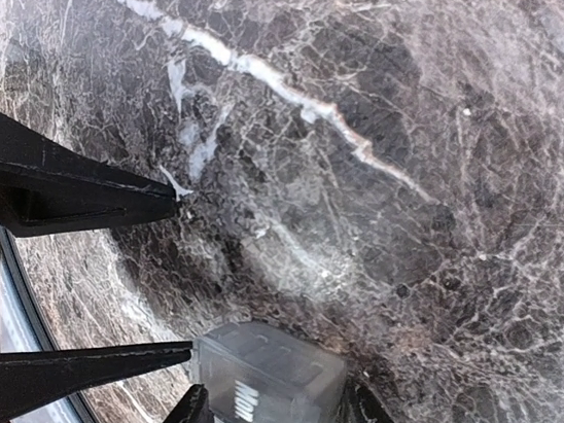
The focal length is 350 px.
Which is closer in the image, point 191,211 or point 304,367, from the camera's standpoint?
point 304,367

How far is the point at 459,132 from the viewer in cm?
7.1

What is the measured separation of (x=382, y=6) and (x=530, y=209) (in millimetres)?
59

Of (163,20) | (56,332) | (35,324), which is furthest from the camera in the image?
(35,324)

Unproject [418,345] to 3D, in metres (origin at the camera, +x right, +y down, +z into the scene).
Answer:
(0.036, 0.034, 0.082)

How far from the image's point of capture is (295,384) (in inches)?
2.99

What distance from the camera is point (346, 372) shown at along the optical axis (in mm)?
88

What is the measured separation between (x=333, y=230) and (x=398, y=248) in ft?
0.06

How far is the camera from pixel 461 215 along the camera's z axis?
74 mm

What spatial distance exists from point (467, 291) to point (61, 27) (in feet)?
0.71

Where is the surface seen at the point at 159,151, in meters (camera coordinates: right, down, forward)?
(-0.043, -0.021, 0.118)

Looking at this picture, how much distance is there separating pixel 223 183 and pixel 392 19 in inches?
2.62

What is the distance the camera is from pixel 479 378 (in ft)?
0.24

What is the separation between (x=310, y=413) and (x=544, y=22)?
106 millimetres

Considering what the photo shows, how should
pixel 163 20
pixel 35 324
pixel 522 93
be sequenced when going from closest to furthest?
pixel 522 93
pixel 163 20
pixel 35 324

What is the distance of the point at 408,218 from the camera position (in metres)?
0.08

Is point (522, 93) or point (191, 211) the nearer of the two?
point (522, 93)

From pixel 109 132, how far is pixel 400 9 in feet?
0.38

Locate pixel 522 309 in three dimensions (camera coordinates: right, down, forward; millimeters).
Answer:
(57, 23, 68)

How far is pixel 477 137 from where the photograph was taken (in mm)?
70

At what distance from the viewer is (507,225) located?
68 millimetres

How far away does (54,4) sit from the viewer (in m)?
0.15

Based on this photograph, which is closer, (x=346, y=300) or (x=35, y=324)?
(x=346, y=300)
